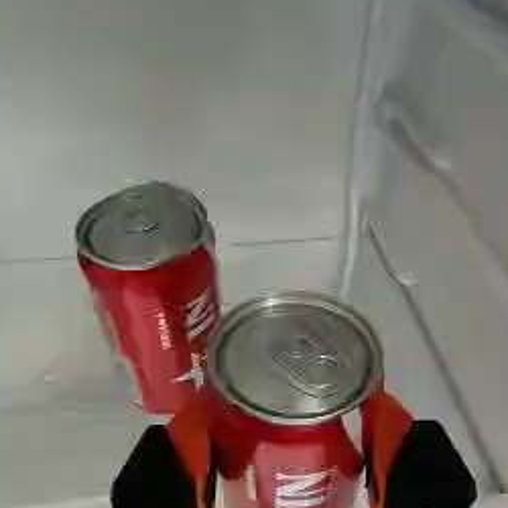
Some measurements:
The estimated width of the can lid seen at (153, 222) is 5.1 centimetres.
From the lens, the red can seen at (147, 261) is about 18.2 centimetres away.
